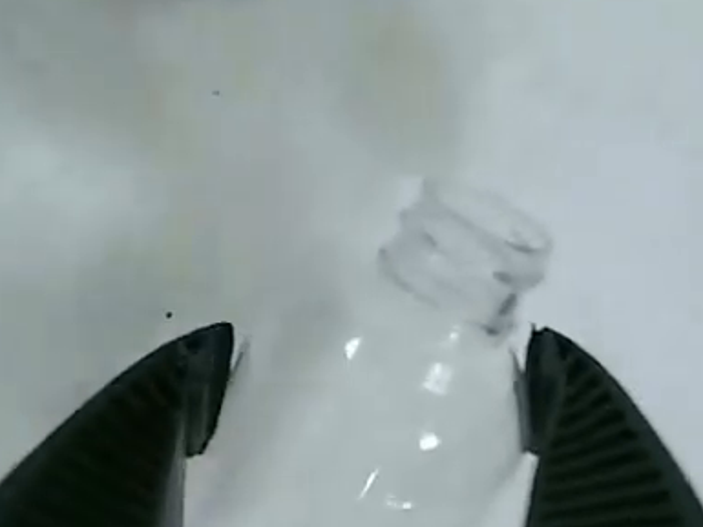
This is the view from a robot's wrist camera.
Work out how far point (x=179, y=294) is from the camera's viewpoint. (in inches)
6.3 inches
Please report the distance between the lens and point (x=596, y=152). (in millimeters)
151 millimeters
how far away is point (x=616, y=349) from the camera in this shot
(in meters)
0.167 meters
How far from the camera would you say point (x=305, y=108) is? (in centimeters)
14.6 centimeters
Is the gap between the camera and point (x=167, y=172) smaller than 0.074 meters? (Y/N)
N
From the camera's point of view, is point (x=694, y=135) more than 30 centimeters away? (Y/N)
N
